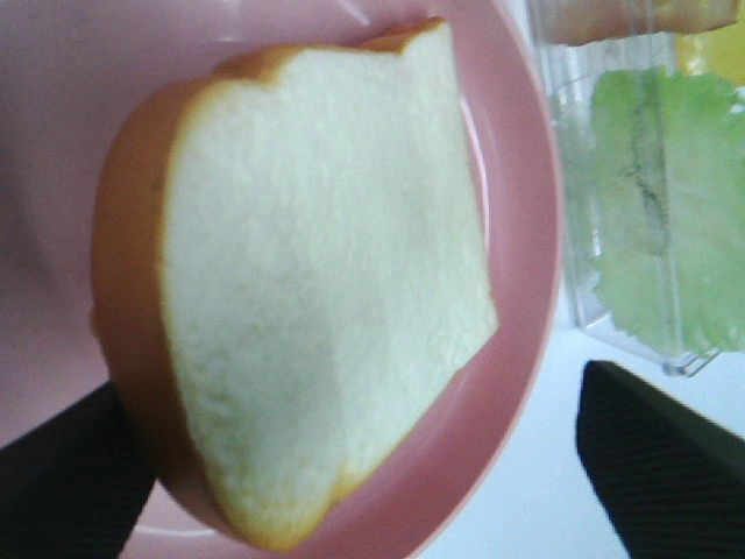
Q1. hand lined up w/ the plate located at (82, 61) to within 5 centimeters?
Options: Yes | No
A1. No

